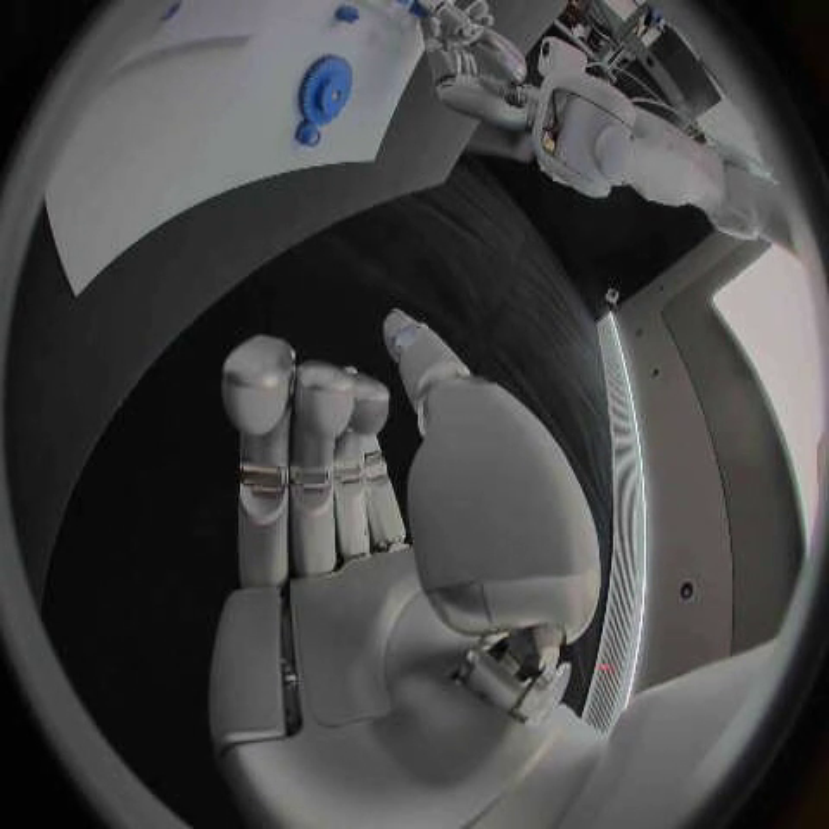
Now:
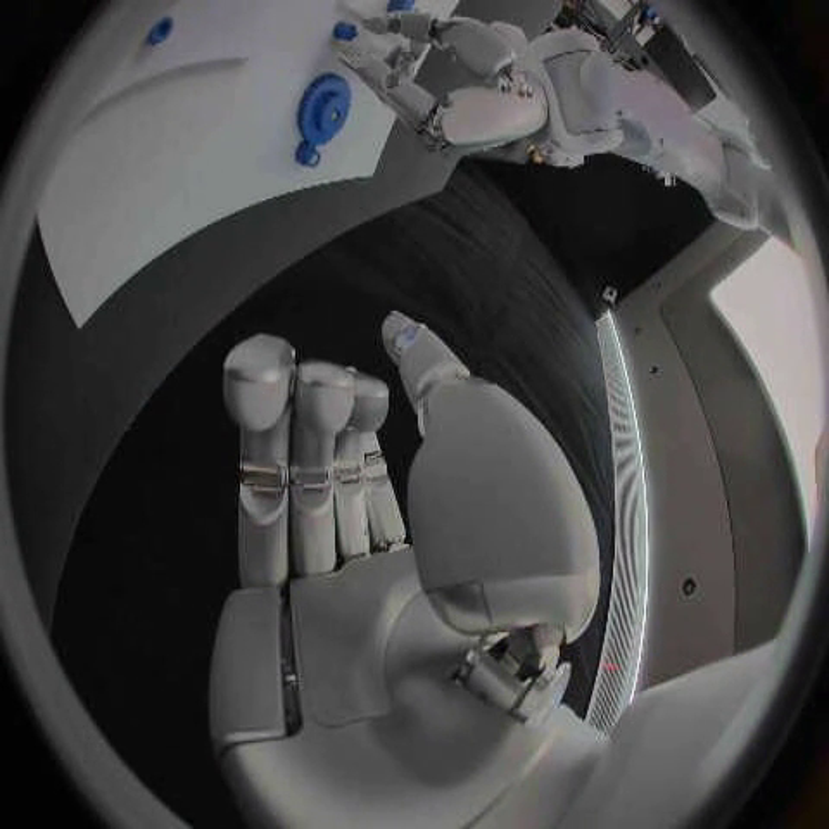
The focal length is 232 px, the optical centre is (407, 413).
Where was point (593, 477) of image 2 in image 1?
[592, 477]
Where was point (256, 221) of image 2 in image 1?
[255, 199]
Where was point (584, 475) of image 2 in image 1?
[583, 475]
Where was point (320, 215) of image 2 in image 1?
[320, 198]
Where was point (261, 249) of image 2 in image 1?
[260, 228]
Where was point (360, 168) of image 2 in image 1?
[361, 151]
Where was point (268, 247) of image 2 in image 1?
[267, 227]
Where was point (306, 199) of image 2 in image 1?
[306, 180]
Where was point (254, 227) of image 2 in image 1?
[253, 204]
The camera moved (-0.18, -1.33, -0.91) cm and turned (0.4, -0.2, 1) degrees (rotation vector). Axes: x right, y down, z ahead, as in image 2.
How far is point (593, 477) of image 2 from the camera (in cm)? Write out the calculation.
Same point in image 1: (592, 477)
Lens distortion: too large to triangulate
Depth by eye ~ 119.5 cm
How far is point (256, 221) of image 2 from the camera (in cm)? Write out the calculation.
Same point in image 1: (255, 199)
Lens distortion: too large to triangulate
Depth by eye ~ 18.7 cm
